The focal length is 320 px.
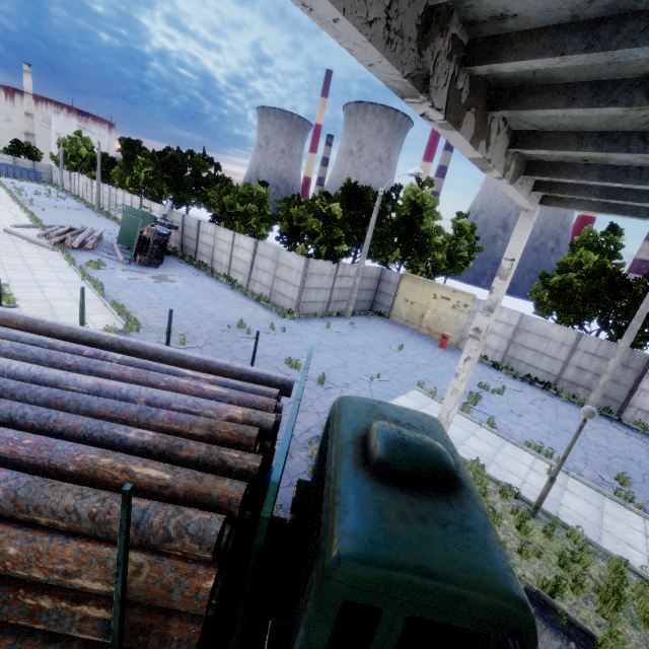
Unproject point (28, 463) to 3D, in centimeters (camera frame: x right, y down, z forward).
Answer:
(-261, 123, 286)

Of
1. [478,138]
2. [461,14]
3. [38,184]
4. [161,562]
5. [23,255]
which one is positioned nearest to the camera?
[161,562]

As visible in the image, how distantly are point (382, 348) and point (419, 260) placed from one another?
13.0 metres

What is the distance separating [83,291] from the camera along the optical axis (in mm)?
5266

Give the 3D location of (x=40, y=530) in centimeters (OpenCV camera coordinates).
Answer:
(-226, 164, 258)

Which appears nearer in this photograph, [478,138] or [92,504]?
[92,504]

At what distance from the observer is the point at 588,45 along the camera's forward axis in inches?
118

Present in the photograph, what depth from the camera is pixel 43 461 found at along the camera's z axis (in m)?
2.87

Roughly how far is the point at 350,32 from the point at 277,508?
25.6 feet

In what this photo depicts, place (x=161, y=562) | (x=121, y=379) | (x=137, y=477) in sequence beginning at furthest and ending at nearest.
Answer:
(x=121, y=379) > (x=137, y=477) > (x=161, y=562)

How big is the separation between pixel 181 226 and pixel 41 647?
106 feet

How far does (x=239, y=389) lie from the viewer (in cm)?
468

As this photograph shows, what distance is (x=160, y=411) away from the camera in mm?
3725

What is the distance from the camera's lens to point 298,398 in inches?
131

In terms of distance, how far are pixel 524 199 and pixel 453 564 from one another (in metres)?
7.27

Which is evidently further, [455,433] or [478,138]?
[455,433]

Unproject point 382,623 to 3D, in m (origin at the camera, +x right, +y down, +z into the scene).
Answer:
(0.47, 2.42, 2.63)

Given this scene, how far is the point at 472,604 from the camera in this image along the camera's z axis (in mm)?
2576

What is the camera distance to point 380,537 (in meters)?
2.79

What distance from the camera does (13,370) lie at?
396 cm

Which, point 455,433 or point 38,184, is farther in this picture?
point 38,184

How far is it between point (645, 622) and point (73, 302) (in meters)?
21.1

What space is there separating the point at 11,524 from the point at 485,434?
13.4 metres
